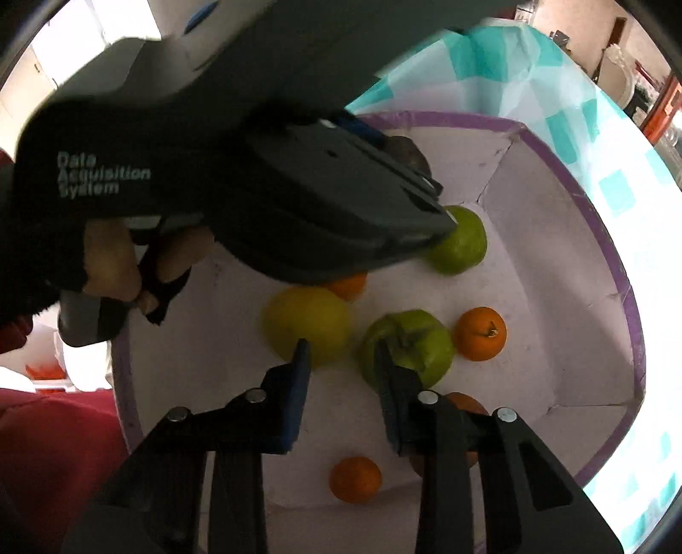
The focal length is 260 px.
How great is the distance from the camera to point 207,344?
0.691ft

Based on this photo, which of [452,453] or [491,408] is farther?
[491,408]

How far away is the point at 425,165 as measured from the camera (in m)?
0.159

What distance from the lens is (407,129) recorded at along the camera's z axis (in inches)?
6.92

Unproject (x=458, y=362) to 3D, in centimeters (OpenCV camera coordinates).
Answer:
(10.4, 6.8, 20.8)

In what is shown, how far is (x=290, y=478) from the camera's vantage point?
0.183 m

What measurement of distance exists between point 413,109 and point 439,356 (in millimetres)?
201

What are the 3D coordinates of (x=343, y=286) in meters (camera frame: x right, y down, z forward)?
(0.003, 0.001, 0.218)

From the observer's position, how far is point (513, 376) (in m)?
0.197

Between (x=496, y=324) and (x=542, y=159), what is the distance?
0.481ft

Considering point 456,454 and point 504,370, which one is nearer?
point 456,454

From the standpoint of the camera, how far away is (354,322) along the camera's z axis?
228 millimetres

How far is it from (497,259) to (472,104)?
15.6 centimetres

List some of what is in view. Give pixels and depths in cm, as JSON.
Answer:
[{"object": "yellow round pear", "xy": [305, 323], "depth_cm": 18.8}]

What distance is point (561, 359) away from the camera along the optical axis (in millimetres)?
176

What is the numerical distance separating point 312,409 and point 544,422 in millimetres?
231

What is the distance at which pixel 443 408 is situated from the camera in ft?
0.229
